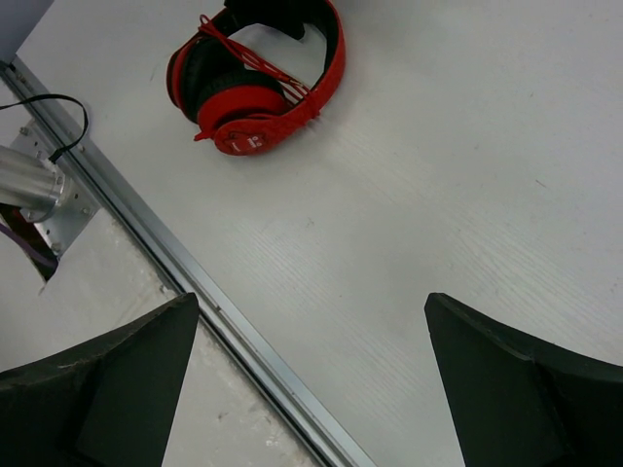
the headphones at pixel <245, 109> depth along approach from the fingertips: 23.3 cm
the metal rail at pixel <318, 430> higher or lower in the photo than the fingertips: lower
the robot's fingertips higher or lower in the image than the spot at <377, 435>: higher
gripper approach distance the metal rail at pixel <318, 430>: 1.6 cm
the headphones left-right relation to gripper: left
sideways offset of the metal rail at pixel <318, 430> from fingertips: 0.4 cm to the right
